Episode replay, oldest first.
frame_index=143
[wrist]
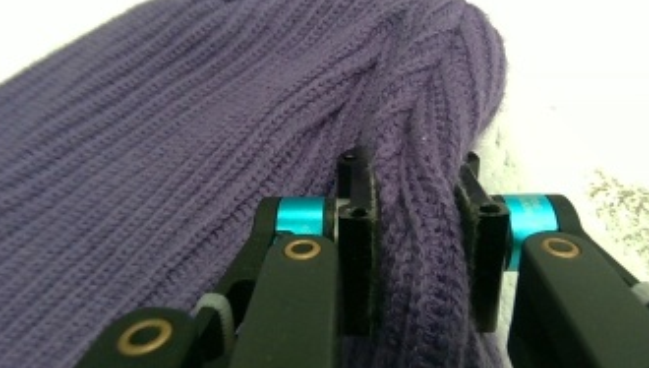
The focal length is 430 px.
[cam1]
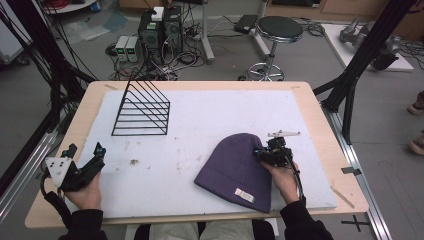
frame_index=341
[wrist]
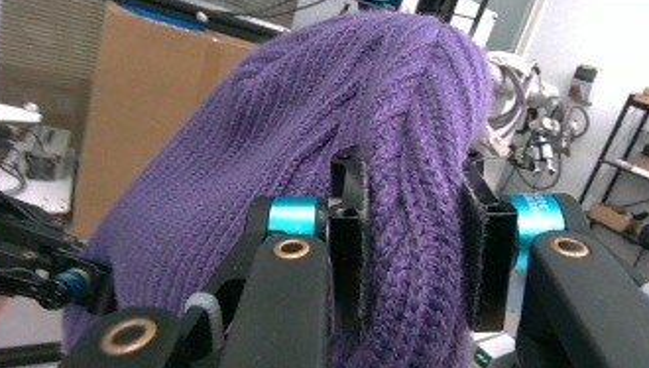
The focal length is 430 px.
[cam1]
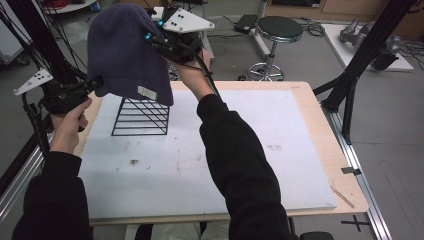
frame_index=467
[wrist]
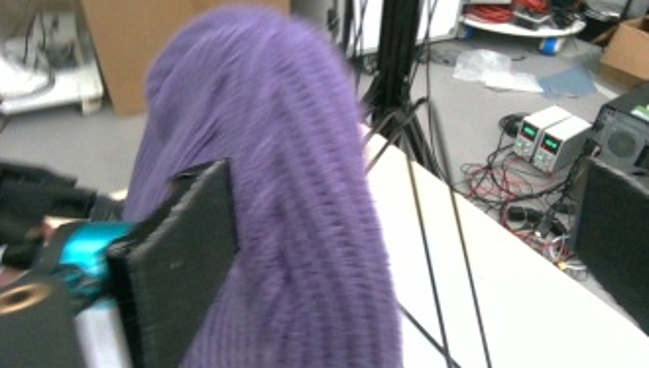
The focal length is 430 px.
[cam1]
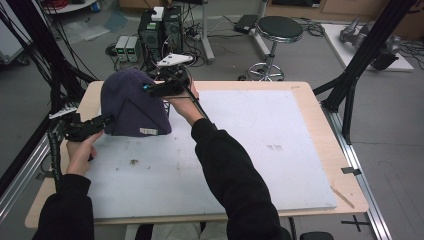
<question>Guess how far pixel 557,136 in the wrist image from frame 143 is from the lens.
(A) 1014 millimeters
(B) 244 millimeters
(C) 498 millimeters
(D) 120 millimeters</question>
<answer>D</answer>
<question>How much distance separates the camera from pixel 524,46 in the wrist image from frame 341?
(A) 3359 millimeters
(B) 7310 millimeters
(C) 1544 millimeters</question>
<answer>A</answer>
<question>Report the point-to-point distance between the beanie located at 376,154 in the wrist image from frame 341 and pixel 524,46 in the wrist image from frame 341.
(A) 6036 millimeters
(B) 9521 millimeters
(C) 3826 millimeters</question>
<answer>C</answer>
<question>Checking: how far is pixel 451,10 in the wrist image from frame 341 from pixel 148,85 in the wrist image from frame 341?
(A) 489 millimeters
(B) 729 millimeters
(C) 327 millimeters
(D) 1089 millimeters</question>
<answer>D</answer>
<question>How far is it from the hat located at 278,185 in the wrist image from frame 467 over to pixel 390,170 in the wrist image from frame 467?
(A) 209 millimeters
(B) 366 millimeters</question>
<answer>B</answer>
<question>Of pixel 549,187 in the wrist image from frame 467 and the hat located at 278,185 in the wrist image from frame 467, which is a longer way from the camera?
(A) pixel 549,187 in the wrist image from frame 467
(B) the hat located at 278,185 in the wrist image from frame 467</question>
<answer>A</answer>
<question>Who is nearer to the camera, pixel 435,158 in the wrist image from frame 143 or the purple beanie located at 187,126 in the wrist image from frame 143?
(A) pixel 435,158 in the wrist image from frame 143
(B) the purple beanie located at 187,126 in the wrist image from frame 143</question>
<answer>A</answer>
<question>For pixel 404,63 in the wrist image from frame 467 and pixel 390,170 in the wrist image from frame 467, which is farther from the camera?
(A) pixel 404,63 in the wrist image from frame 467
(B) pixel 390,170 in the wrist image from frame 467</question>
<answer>A</answer>
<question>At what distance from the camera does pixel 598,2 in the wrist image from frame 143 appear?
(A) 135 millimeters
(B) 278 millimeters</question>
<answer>A</answer>
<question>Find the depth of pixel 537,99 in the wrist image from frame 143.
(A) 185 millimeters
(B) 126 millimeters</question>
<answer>B</answer>
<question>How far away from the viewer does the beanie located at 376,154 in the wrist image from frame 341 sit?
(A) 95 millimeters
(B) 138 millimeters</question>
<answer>A</answer>
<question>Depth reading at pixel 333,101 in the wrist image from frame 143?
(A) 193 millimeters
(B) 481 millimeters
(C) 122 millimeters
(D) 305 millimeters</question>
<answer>C</answer>
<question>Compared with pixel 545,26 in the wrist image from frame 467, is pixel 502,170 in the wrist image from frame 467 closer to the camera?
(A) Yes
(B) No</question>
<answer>A</answer>
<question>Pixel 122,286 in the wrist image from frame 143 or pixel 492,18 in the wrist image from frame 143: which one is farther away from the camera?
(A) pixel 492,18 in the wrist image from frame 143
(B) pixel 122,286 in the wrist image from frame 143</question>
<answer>A</answer>
